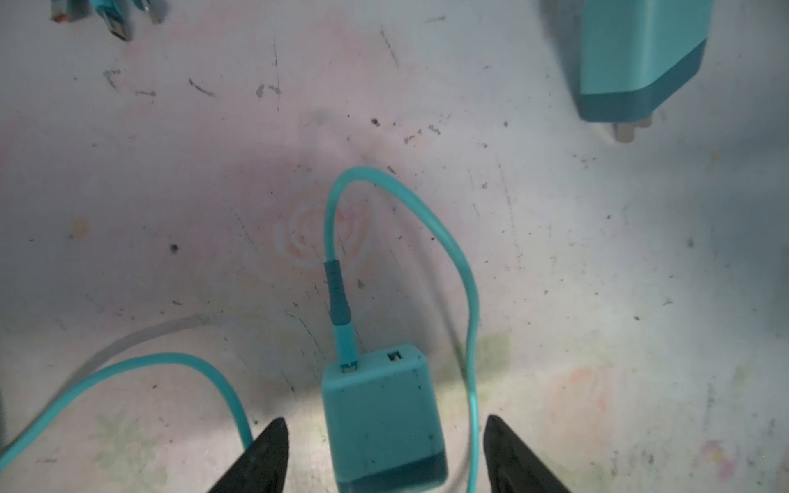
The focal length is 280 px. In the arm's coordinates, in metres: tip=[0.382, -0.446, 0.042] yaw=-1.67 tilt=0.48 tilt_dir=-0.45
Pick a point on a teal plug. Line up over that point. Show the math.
Teal plug: at (379, 399)
Where the gripper would land: (380, 425)
Error right in the picture ≈ 0.000 m
Error up in the picture ≈ 0.008 m
Picture right, in the arm's axes = (cos(yaw), sin(yaw)) = (cos(-1.67), sin(-1.67)) = (-0.099, -0.995)
Picture up, in the arm's axes = (-sin(yaw), cos(yaw)) = (0.995, -0.099)
Move = error right * picture right + error up * picture up = 0.000 * (-0.099, -0.995) + 0.008 * (0.995, -0.099) = (0.008, -0.001) m
Goal = tip + move = (0.382, -0.446) + (0.008, -0.001) = (0.390, -0.447) m
Length of the move = sqrt(0.008^2 + (-0.001)^2) = 0.008 m
Lined up before the move (within 0.02 m)? 0.008 < 0.02, so yes
